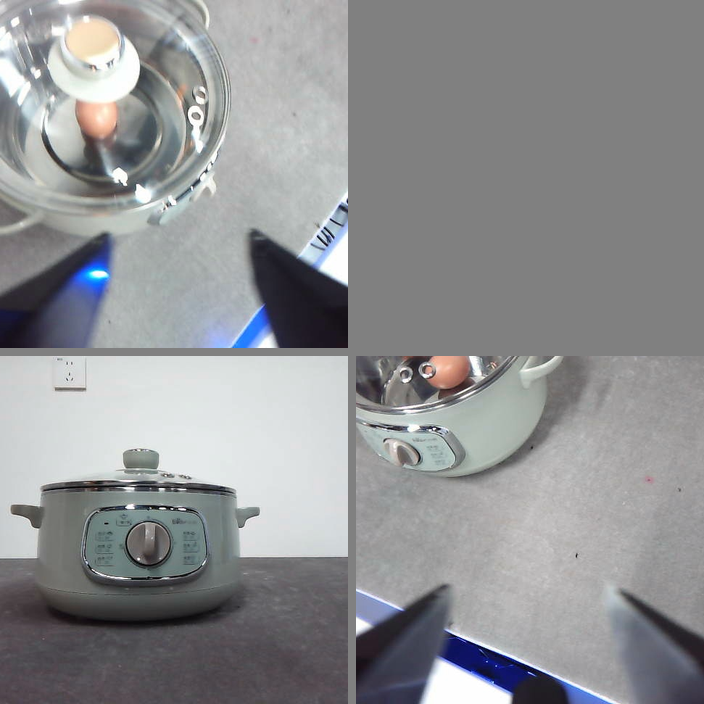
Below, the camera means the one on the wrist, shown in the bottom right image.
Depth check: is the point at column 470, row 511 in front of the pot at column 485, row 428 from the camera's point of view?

nope

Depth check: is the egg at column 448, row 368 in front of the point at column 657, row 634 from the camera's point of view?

nope

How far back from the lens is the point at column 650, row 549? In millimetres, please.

roughly 367 mm

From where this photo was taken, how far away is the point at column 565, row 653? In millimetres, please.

roughly 339 mm

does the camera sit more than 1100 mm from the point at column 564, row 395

nope

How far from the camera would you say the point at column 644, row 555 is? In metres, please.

roughly 0.366 m

